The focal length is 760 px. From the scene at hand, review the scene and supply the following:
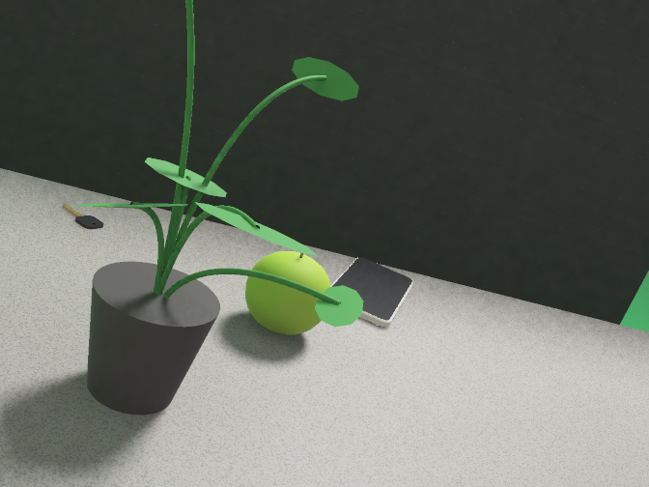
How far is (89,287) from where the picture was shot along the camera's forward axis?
0.621 metres

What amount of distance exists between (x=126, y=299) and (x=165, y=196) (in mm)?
618

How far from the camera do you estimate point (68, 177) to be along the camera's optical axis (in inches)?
40.64

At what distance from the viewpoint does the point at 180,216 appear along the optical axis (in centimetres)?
47.0

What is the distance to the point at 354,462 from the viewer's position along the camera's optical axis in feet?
1.715

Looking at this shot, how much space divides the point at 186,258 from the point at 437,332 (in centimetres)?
26.5

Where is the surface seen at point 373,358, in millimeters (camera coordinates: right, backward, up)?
(43, -676, -103)

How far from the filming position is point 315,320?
2.101ft

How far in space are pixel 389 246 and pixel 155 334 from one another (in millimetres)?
734

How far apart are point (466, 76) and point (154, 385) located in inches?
29.32

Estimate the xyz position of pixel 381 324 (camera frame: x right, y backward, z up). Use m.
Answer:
(0.056, -0.742, -0.079)

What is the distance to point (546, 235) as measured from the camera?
3.926 feet

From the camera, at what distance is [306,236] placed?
112.8cm

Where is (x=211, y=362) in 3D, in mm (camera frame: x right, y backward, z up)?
(-87, -578, -92)

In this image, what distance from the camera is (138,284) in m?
0.489

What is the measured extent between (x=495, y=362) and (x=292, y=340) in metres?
0.227

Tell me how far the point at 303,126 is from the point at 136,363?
64.7cm

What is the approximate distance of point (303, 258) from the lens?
64.8 cm
